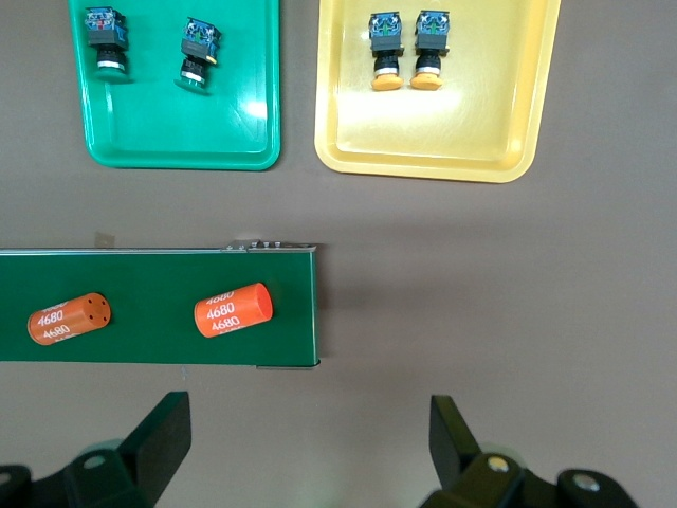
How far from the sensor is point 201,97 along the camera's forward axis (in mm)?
522

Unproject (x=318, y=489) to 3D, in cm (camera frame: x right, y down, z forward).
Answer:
(-3.6, 37.3, 64.9)

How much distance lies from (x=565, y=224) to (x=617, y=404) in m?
0.280

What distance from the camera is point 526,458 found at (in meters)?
0.612

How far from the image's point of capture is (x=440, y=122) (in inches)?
20.18

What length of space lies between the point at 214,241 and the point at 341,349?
235 millimetres

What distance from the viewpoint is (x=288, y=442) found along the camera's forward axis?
0.632 metres

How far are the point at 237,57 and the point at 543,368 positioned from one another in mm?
586

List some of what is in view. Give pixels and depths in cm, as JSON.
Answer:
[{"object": "yellow tray", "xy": [443, 142], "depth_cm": 51.8}, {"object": "green tray", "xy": [180, 142], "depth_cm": 53.5}]

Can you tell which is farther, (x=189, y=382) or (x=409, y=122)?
(x=189, y=382)

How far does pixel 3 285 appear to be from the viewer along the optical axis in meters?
0.524

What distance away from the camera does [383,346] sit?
58.4cm

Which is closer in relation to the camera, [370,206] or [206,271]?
[206,271]

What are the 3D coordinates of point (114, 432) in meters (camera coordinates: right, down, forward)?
(-0.363, 0.283, 0.649)

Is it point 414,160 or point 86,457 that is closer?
point 86,457

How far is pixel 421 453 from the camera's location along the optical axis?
2.037ft

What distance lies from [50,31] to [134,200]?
0.757 feet

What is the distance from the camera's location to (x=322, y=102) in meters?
0.503
